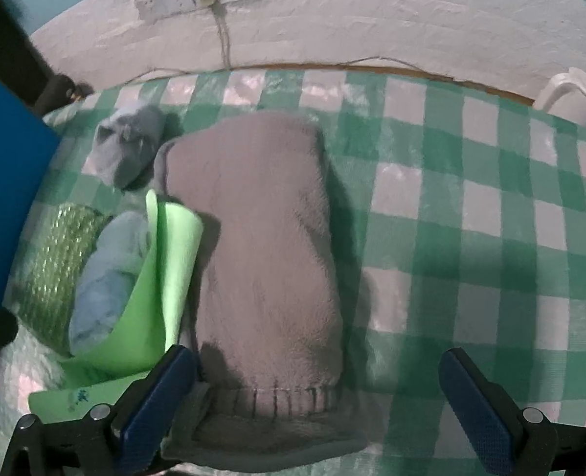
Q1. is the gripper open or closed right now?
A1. it's open

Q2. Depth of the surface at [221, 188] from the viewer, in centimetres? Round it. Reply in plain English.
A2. As far as I can tell, the surface at [221, 188] is 16cm from the camera.

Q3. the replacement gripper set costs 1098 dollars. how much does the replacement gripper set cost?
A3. it costs 1098 dollars.

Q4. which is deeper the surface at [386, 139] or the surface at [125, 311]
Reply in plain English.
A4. Of the pair the surface at [386, 139] and the surface at [125, 311], the one farther out is the surface at [386, 139].

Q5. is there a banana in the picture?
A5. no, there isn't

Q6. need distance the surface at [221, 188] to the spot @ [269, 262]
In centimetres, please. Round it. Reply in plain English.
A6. The distance from the surface at [221, 188] to the spot @ [269, 262] is 6cm.

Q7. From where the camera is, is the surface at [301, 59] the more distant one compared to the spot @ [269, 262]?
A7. Yep

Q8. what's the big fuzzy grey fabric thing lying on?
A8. it's lying on a green and white checked cloth.

